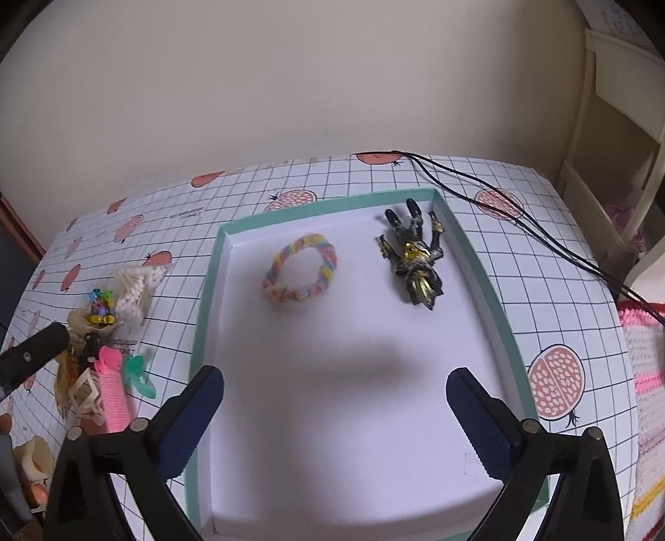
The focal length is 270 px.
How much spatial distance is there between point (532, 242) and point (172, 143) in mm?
617

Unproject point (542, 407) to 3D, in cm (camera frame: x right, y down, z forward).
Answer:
(16.1, 10.1, 13.7)

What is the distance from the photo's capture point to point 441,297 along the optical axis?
0.687 ft

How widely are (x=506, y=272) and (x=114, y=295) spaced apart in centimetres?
42.0

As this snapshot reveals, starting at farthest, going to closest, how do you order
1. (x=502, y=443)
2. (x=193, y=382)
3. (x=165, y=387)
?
(x=165, y=387)
(x=193, y=382)
(x=502, y=443)

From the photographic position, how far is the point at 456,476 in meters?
0.123

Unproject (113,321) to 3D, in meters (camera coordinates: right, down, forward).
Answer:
(-0.251, 0.053, 0.229)

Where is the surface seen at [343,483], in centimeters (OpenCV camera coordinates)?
(0.7, 13.7, 13.4)

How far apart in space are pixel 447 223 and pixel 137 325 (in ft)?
1.142

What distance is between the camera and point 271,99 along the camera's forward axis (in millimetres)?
369

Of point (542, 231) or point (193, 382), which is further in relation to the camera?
point (542, 231)

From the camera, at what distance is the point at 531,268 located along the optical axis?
0.216 m

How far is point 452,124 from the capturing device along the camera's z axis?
1.183 ft

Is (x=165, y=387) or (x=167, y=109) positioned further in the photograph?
(x=167, y=109)

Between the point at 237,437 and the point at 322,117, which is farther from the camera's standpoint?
the point at 322,117

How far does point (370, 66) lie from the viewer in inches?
12.38

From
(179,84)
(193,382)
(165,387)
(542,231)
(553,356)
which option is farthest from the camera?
(179,84)

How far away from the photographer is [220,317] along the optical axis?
22.8cm

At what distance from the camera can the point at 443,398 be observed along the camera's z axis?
0.160 metres

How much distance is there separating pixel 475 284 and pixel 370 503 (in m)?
0.183

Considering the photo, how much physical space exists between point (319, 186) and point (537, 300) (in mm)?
286

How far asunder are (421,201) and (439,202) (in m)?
0.021

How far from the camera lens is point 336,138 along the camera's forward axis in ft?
1.364
